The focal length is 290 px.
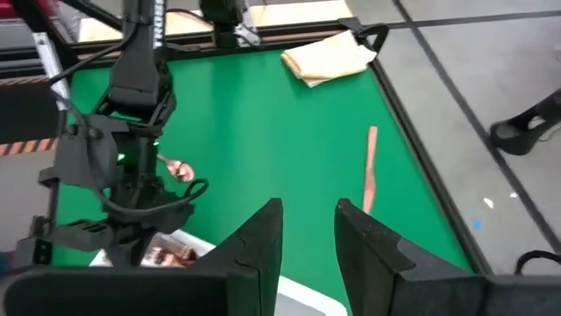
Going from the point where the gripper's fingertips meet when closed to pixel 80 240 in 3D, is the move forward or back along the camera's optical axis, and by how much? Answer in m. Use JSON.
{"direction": "forward", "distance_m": 0.196}

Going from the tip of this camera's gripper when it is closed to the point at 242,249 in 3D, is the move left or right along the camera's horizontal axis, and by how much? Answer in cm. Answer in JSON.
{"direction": "left", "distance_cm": 2.0}

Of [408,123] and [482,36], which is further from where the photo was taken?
[482,36]

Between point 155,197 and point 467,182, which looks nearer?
point 155,197

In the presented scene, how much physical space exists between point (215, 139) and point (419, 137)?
454mm

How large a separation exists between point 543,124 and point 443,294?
6.890ft

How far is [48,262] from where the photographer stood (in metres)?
0.454

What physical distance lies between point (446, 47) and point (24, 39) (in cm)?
292.7

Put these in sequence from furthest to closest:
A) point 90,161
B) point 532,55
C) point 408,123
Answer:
1. point 532,55
2. point 408,123
3. point 90,161

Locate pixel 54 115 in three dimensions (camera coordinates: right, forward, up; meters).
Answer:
(-1.252, 1.545, 0.243)

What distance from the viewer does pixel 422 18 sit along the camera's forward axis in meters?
2.278

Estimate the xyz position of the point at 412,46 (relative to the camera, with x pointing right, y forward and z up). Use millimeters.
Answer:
(983, 2111, 844)

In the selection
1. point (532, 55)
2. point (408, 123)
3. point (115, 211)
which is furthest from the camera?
point (532, 55)

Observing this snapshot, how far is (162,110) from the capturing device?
1.163ft

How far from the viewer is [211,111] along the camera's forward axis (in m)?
0.635

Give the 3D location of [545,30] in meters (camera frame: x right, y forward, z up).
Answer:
(2.204, 2.345, 1.077)

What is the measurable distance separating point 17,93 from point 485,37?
325.3 cm

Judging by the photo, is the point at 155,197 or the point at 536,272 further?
the point at 536,272

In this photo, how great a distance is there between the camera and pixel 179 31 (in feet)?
2.431

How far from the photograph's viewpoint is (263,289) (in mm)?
61

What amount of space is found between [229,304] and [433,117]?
2048 millimetres

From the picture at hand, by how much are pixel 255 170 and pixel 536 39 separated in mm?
2895

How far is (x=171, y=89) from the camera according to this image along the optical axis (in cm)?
37.4

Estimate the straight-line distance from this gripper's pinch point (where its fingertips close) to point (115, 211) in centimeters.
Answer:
30.8

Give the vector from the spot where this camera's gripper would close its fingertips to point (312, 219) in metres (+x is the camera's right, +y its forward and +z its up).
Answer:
(0.048, 0.429, -0.096)

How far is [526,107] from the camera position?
6.287ft

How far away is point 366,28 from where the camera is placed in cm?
76.4
